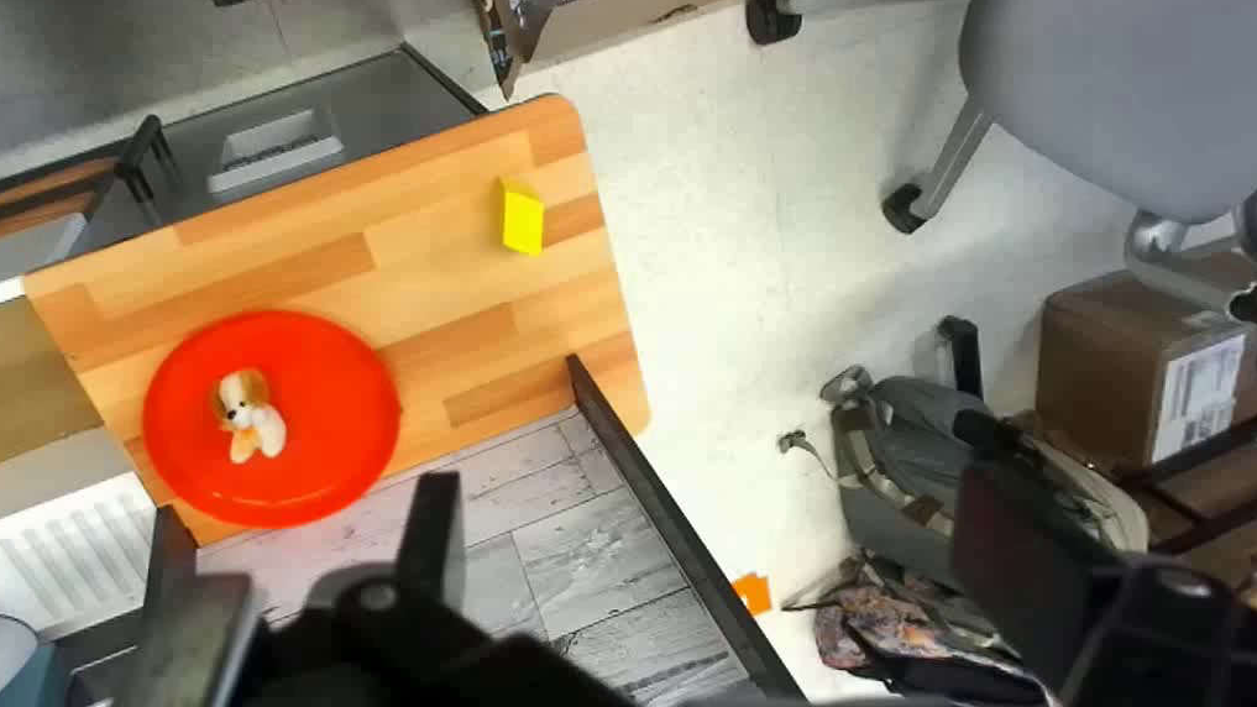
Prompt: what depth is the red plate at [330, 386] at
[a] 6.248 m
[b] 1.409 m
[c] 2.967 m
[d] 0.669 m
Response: d

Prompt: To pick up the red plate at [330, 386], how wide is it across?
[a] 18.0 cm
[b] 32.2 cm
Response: a

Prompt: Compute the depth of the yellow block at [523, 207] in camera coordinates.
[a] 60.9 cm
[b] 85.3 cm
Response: a

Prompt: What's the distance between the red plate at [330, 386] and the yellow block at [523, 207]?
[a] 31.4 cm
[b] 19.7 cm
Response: b

